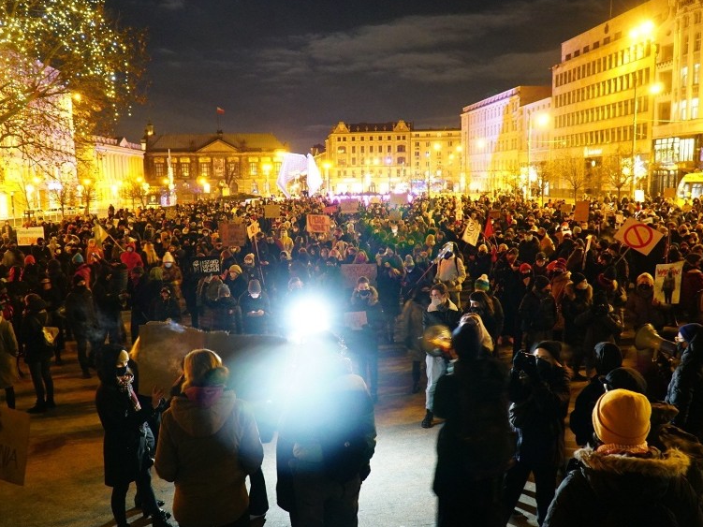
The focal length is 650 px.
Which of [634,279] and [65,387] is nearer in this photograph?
[65,387]

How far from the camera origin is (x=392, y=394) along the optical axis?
29.0 feet

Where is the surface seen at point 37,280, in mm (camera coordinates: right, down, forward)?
(-5765, 310, 11912)

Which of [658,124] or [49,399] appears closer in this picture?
[49,399]

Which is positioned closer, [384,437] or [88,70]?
[384,437]

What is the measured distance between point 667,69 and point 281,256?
5364 centimetres

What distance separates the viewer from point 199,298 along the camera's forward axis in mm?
11103

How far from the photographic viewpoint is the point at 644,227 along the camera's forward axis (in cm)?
1167

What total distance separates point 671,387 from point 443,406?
2445 mm

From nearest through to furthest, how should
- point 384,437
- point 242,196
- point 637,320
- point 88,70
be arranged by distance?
point 384,437
point 637,320
point 88,70
point 242,196

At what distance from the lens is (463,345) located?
398 centimetres

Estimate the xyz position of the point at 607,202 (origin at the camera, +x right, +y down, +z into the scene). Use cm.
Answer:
(1538, -366, 3888)

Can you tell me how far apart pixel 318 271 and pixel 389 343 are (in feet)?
8.77

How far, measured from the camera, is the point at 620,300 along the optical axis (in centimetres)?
994

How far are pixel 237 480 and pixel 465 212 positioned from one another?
25595mm

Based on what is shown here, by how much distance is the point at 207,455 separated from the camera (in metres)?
3.69

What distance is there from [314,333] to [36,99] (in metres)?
13.0

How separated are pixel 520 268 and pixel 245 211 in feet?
83.8

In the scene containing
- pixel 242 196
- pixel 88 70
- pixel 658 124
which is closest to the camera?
pixel 88 70

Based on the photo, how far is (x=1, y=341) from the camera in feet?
26.3

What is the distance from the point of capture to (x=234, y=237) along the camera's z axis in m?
14.9

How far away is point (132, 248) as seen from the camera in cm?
1344

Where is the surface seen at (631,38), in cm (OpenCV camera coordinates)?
(2831, -2273, 6534)
